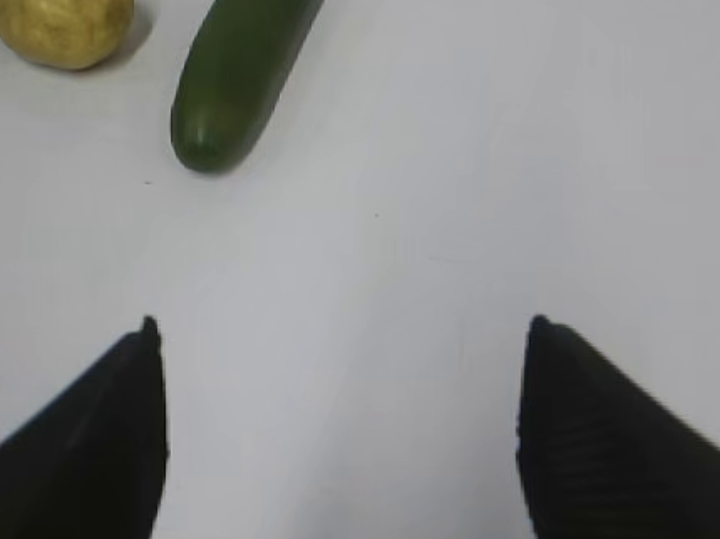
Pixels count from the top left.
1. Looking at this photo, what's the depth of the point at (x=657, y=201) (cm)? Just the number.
41.1
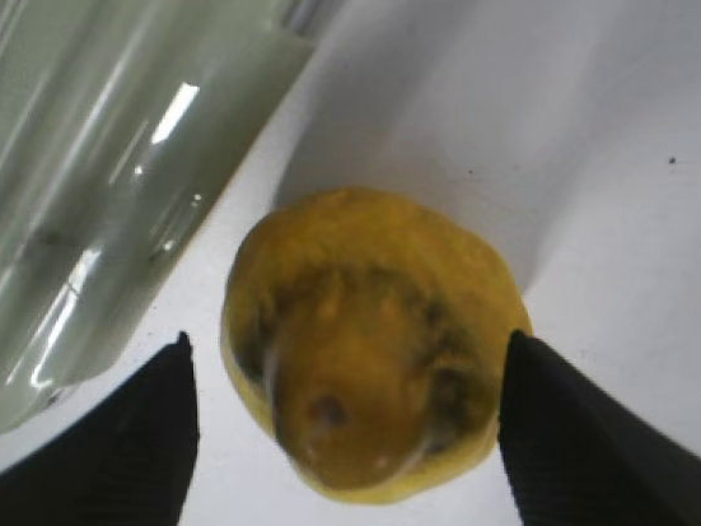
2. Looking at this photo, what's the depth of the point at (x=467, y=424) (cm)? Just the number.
12.2
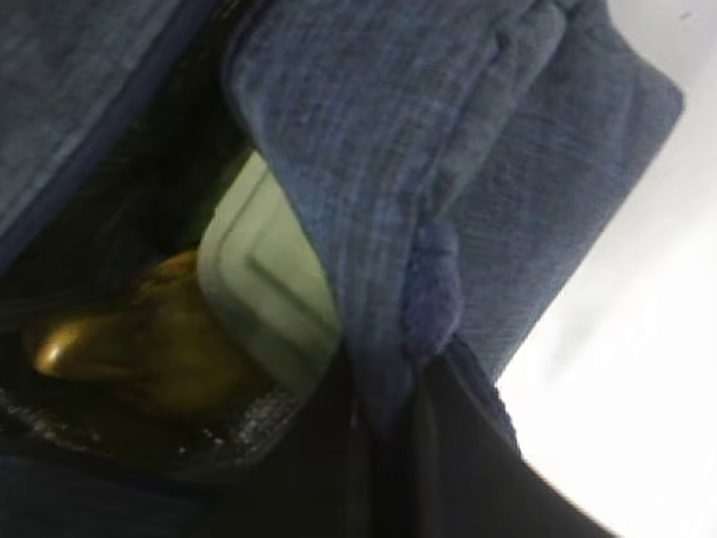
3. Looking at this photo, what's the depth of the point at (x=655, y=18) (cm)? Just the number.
27.3
